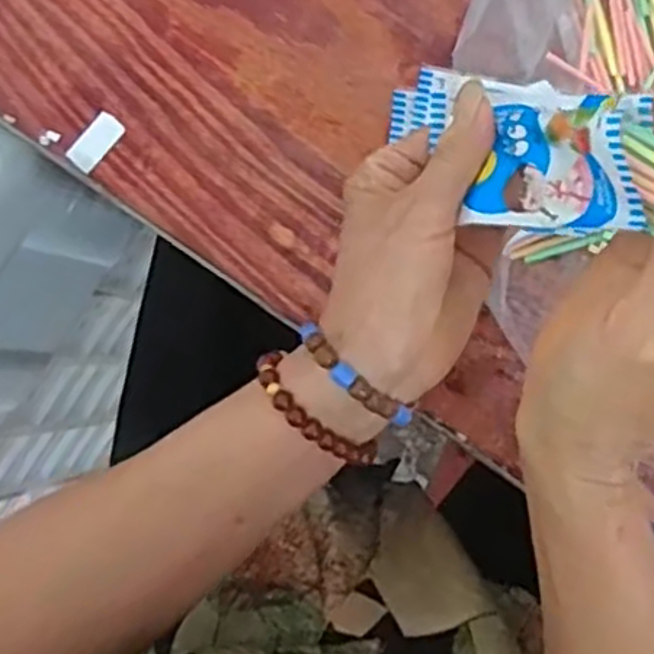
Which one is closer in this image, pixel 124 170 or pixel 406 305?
pixel 406 305

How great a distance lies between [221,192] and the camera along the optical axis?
471mm

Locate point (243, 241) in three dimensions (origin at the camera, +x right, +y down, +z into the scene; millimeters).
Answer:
(-43, -48, 468)

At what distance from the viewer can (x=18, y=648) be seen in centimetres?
35.8

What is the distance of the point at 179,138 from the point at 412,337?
208 mm

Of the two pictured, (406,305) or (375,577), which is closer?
(406,305)

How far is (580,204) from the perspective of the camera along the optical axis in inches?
11.98

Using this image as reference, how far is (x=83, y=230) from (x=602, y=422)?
17.05 inches

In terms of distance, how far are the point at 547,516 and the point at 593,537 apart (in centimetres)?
1.8

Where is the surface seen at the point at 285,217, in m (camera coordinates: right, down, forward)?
(-0.021, -0.061, 0.464)

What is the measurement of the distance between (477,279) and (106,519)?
0.175 metres

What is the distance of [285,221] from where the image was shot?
18.26 inches

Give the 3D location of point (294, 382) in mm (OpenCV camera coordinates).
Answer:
(-11, 20, 347)

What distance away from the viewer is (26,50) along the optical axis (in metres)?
0.495

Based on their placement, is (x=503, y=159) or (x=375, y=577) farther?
(x=375, y=577)

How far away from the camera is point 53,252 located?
60.1 centimetres

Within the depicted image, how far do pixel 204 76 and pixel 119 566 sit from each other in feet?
0.843

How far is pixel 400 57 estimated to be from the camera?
1.492 feet

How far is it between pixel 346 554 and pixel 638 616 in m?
0.205

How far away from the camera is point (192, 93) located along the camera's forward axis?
1.560ft

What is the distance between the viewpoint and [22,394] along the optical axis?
0.693m
